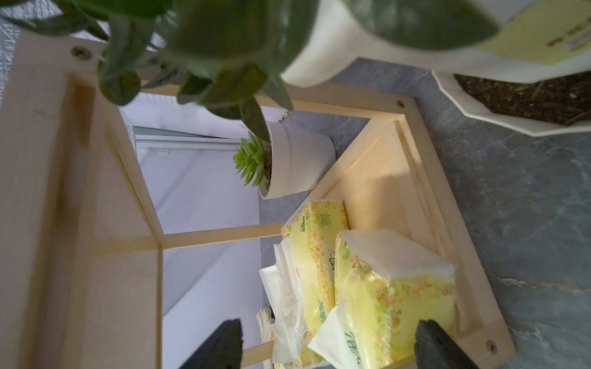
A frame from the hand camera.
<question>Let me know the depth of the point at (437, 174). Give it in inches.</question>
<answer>About 6.8 inches.</answer>
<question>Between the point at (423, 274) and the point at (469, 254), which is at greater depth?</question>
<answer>Probably the point at (469, 254).</answer>
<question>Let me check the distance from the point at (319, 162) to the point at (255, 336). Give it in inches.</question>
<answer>I'd say 25.6 inches.</answer>
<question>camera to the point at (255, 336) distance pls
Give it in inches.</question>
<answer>Depth: 30.2 inches.</answer>
